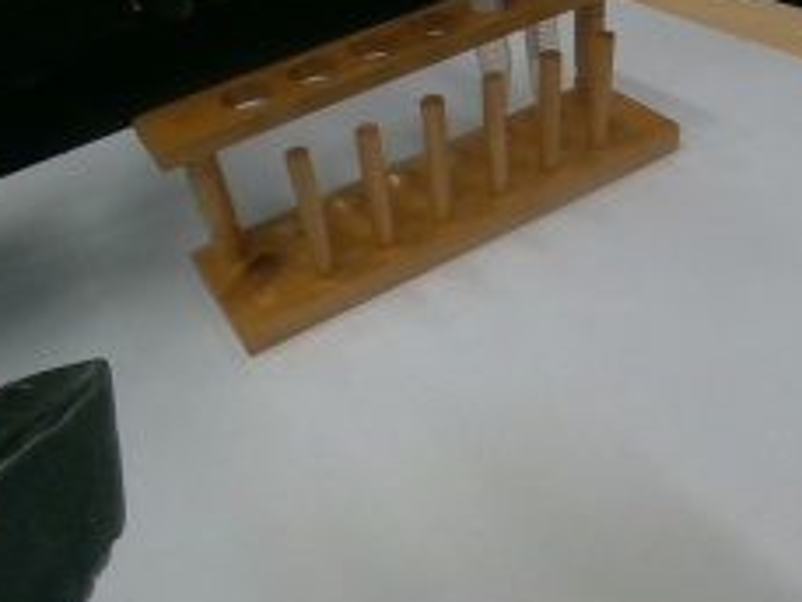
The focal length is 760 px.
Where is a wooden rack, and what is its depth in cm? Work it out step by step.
Pixel: (292, 267)
Edge pixels: (210, 228), (613, 48)
Size in pixels = sqrt((613 - 210)^2 + (228 - 48)^2) = 441 px
Real size: about 20.3 cm
Depth = focal length * real size / size in pixels = 760 * 20.3 / 441 = 35.0 cm
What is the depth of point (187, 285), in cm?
36.2
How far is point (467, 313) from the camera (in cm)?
32.4
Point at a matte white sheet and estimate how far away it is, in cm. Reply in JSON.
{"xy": [488, 547], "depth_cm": 24.5}
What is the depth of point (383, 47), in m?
0.33
